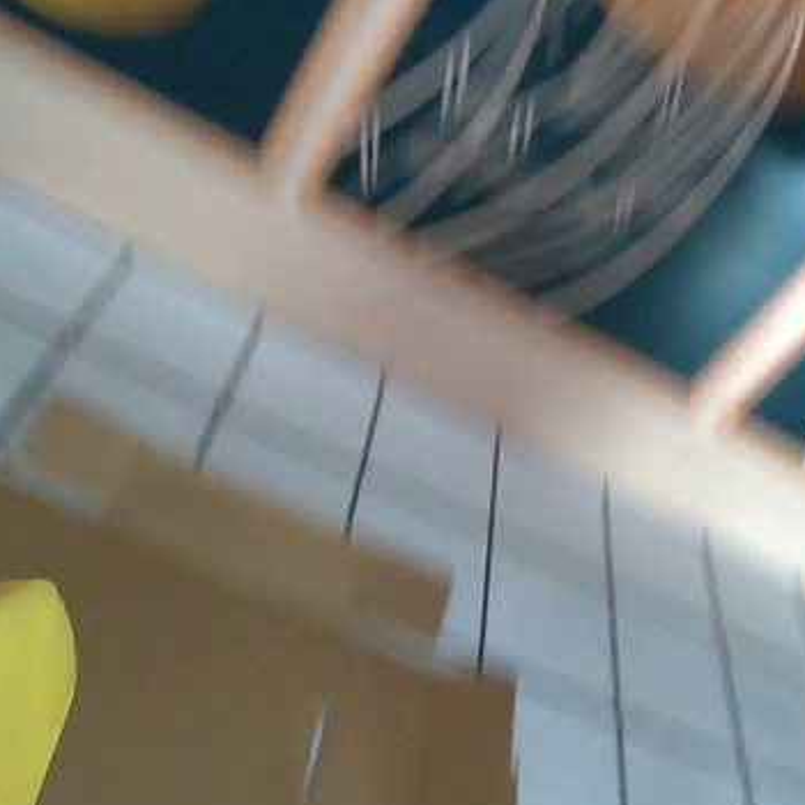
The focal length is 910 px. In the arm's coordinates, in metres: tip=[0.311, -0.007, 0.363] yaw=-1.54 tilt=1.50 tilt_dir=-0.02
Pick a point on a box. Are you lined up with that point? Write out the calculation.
Box: at (162, 656)
Going straight down, the gripper lands: below the picture
Offset right in the picture ≈ 0.019 m
Offset up in the picture ≈ 0.220 m
Picture right, in the arm's axes = (cos(yaw), sin(yaw)) = (cos(-1.54), sin(-1.54)) = (0.031, -1.000)
Picture up, in the arm's axes = (-sin(yaw), cos(yaw)) = (1.000, 0.031)
Move = offset right * picture right + offset up * picture up = 0.019 * (0.031, -1.000) + 0.220 * (1.000, 0.031) = (0.221, -0.012) m
New position = tip + move = (0.311, -0.007) + (0.221, -0.012) = (0.532, -0.019) m
Length of the move = sqrt(0.221^2 + (-0.012)^2) = 0.221 m
Lined up (within 0.02 m)? 0.221 >= 0.02, so no
